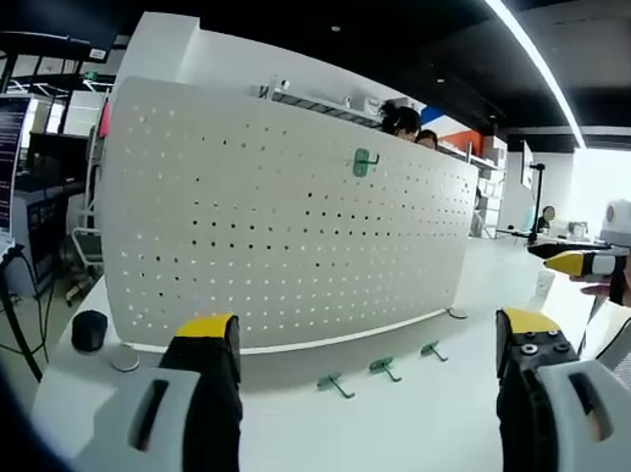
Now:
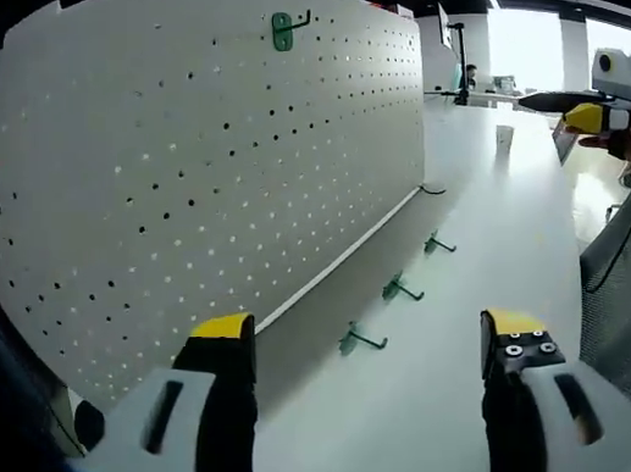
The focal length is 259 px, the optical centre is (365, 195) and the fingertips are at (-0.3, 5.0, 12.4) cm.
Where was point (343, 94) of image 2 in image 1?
[396, 218]
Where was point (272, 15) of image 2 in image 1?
[357, 149]
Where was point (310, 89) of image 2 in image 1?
[372, 208]
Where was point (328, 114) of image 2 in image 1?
[381, 229]
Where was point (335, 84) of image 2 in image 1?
[392, 209]
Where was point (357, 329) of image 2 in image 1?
[337, 379]
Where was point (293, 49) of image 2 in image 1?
[366, 177]
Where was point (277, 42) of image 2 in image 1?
[356, 169]
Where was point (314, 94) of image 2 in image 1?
[374, 212]
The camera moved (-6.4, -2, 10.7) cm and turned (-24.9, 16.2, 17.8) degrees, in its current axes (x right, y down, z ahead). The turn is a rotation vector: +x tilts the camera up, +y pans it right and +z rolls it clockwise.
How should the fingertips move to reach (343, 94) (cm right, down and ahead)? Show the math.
In image 1: (396, 218)
Lens distortion: small
Without the rotation = (396, 218) rotated by (24.9, -16.2, -17.8) degrees = (309, 103)
Disparity in x = 309 − 343 = -34 px
Pixels from centre = 309 − 365 = -56 px
Depth = (focal length × move right − pixels from centre × move ahead) / disparity = (259 × (-6.4) − (-56) × 10.7) / (-34) = (-1657.6 − (-599.2)) / (-34) = -1058.4 / (-34) = 31.1 cm
Right of the camera ≈ -2.8 cm
Down from the camera ≈ -12.9 cm
Offset = (right, down, depth) − fingertips = (-2.8, -12.9, 31.1) − (-0.3, 5.0, 12.4) = (-2.5, -17.9, 18.7) cm
Between the fingers? no
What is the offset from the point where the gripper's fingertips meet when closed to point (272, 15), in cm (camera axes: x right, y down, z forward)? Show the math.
In image 1: (357, 149)
Lens distortion: too large to triangulate
Depth by eye ≈ 19.9 cm
Right of the camera ≈ -9.2 cm
Down from the camera ≈ -18.0 cm
Offset = (right, down, depth) − fingertips = (-9.2, -18.0, 19.9) − (-0.3, 5.0, 12.4) = (-8.9, -23.0, 7.5) cm
Between the fingers? no
